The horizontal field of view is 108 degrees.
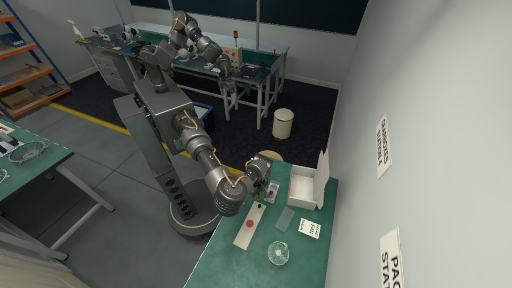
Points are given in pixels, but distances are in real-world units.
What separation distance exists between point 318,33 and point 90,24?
4.198 metres

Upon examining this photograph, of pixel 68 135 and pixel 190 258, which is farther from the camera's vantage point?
pixel 68 135

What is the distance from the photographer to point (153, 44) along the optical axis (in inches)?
111.63

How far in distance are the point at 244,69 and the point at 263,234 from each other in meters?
1.934

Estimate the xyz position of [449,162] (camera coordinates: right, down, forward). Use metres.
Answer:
(0.370, 0.035, 0.359)

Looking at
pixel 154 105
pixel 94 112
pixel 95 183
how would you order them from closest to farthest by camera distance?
1. pixel 154 105
2. pixel 95 183
3. pixel 94 112

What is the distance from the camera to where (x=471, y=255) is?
0.266 meters

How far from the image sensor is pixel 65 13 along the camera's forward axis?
3.186 meters

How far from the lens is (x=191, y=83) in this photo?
11.778 feet

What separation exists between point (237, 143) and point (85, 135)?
2096mm

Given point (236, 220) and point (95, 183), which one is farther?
point (95, 183)

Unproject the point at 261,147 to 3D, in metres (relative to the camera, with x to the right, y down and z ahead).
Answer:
(0.073, 0.046, 2.479)

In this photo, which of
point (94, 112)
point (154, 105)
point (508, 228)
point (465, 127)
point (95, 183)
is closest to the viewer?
point (508, 228)

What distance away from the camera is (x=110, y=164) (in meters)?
2.246

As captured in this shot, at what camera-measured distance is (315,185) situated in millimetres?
1137

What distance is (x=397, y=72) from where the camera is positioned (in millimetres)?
788

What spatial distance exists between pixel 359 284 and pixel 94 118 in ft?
11.971

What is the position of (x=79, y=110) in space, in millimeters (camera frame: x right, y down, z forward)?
(-2781, -528, 2954)

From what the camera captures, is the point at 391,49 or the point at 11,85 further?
the point at 11,85

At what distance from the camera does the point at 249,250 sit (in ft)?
3.083

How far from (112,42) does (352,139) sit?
3.598m

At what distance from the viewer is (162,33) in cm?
318.5

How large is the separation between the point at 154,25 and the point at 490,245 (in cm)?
456.0
